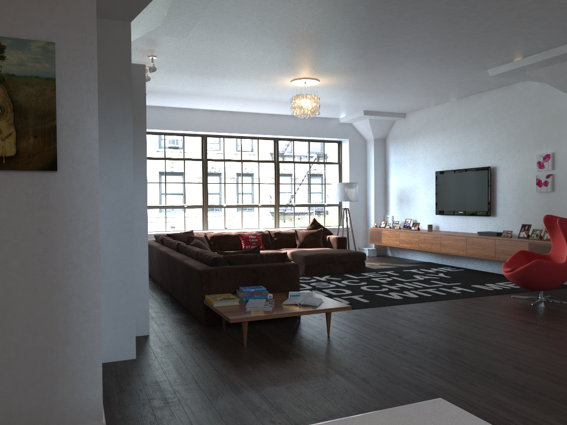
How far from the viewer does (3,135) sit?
2.22 meters

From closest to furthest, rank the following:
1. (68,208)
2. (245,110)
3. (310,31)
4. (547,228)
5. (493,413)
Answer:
(68,208) < (493,413) < (310,31) < (547,228) < (245,110)

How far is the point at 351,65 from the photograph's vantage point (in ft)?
21.4

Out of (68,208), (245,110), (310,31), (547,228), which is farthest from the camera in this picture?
(245,110)

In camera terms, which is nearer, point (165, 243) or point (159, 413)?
point (159, 413)

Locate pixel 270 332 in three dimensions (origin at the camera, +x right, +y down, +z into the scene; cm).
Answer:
(-12, 109, 444)

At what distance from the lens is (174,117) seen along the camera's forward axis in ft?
30.4

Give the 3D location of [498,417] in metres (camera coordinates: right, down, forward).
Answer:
(1.17, 1.11, 2.67)

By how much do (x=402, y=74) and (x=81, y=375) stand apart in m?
6.03

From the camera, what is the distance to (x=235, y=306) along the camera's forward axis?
4.29m

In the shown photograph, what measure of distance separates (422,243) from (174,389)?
22.1ft

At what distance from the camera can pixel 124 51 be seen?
367 cm

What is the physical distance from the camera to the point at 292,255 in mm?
8194

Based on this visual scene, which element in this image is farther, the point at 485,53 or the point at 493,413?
the point at 485,53

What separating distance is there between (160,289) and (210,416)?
4.25 m

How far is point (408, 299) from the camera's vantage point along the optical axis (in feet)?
19.2

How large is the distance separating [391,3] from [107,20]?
2500mm

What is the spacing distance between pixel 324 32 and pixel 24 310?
4.13 metres

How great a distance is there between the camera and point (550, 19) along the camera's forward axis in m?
4.92

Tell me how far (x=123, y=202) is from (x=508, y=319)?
12.5 ft

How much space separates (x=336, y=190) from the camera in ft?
33.2

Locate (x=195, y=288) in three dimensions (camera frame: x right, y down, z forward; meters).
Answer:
(-0.86, 0.74, 4.79)

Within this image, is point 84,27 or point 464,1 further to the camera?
point 464,1
